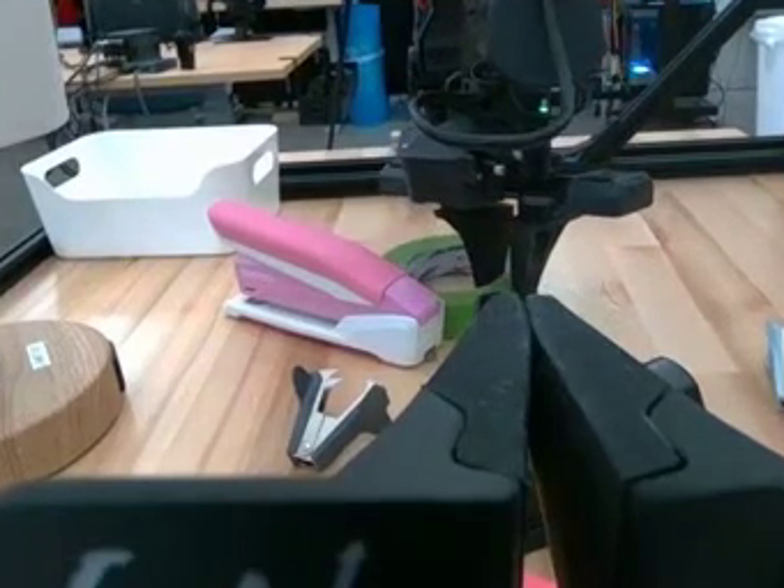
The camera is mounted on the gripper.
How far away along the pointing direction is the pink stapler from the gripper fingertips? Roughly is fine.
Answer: ~33 centimeters
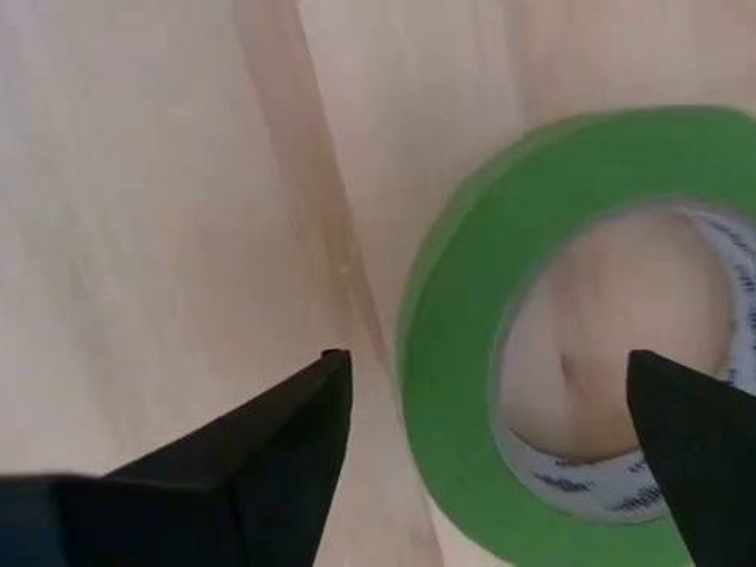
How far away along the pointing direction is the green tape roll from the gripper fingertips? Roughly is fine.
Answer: ~2 centimeters
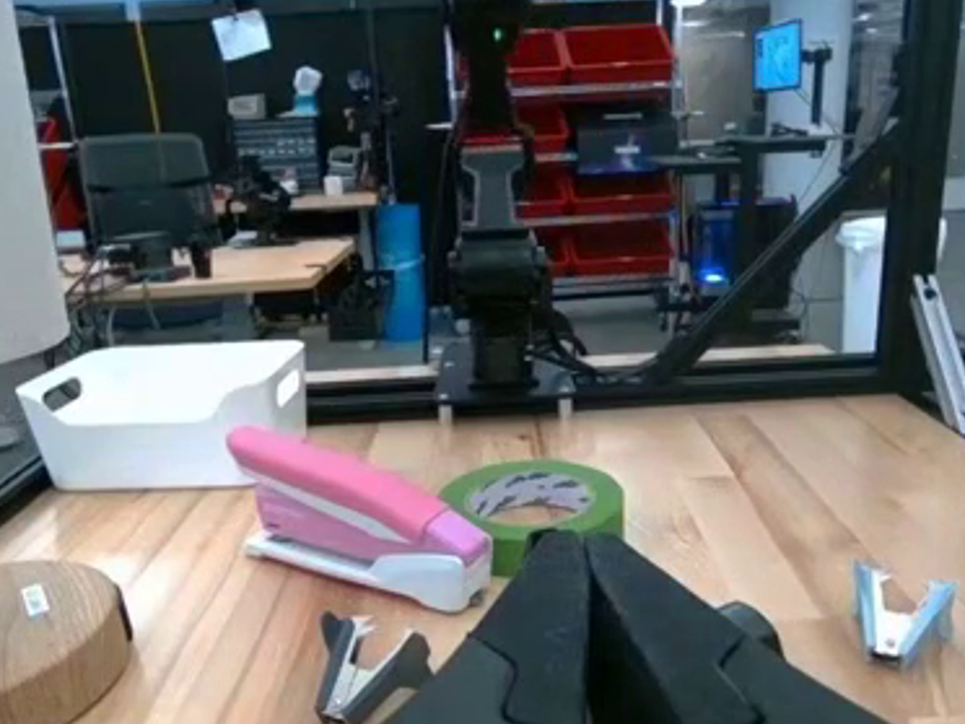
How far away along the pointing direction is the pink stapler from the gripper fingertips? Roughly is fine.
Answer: ~33 centimeters
